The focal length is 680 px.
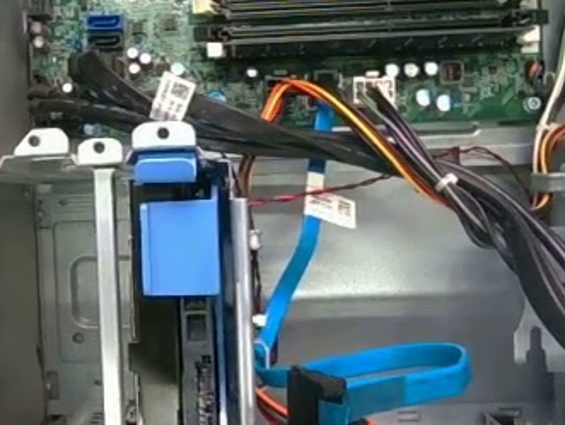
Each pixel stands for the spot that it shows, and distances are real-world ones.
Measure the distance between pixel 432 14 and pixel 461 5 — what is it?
0.013 metres

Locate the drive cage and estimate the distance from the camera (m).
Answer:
(43, 311), 0.332 m

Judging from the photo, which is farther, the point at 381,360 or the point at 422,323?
the point at 422,323

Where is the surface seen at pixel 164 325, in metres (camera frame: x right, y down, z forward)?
(-0.034, 0.032, 0.190)

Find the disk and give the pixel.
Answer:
(174,248)

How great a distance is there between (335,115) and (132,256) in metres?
0.135

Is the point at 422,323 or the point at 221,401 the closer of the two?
the point at 221,401

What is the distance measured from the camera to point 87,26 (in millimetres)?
314

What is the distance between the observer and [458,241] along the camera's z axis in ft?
1.164

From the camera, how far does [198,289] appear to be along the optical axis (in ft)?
0.612

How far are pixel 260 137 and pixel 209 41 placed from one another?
72 millimetres

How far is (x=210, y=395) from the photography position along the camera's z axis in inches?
7.65

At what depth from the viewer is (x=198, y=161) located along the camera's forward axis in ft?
0.619

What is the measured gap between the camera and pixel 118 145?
184 mm

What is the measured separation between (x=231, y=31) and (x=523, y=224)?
15.3 cm

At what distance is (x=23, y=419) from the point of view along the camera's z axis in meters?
0.274

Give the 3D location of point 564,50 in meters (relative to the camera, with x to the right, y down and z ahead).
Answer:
(0.131, -0.076, 0.334)

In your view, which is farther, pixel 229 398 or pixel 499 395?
pixel 499 395

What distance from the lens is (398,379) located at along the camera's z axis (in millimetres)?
156
